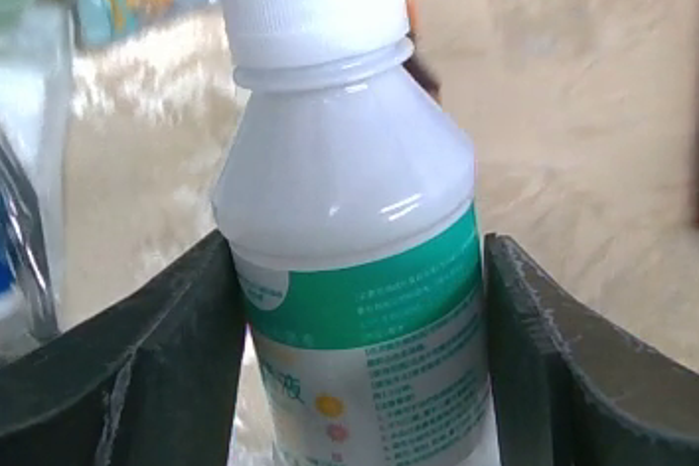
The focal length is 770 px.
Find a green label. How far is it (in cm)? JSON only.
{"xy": [366, 305], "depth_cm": 11.5}
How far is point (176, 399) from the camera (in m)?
0.093
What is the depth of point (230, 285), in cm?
12.3
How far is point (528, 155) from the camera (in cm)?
40.0
